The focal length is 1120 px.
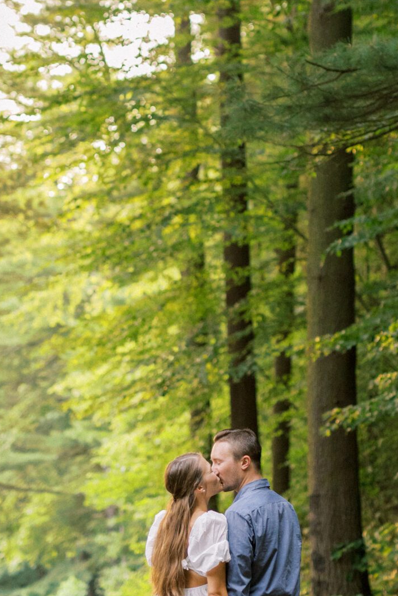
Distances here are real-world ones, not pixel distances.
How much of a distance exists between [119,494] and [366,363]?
9.30m

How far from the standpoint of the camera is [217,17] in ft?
49.5

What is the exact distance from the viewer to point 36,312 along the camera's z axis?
91.2 feet

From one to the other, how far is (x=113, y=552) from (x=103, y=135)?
60.6 ft

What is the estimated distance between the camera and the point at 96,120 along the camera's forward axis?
1395cm

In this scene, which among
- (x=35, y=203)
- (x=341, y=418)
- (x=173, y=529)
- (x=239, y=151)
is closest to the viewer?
(x=173, y=529)

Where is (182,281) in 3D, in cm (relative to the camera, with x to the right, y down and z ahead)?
(-25, -26, 1716)

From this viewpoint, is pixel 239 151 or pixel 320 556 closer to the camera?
pixel 320 556

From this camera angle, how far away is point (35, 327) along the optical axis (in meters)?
28.6

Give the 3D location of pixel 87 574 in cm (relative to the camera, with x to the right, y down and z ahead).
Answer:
(-345, 855, 3555)

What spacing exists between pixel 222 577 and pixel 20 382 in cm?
2725

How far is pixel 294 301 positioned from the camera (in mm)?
15979

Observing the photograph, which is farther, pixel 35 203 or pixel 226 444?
pixel 35 203

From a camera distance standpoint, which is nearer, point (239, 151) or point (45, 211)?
point (239, 151)

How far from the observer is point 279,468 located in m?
17.9

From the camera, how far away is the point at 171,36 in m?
15.5

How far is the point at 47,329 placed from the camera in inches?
1222

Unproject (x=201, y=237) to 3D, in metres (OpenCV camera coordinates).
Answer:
(0.04, -0.84, 15.45)

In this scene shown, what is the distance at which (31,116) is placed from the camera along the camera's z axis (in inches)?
561

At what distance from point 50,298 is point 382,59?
17641 millimetres

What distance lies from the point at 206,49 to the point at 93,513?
19.3 m

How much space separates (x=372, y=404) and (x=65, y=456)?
74.1ft

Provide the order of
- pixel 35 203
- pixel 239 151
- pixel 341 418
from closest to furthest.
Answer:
pixel 341 418
pixel 239 151
pixel 35 203
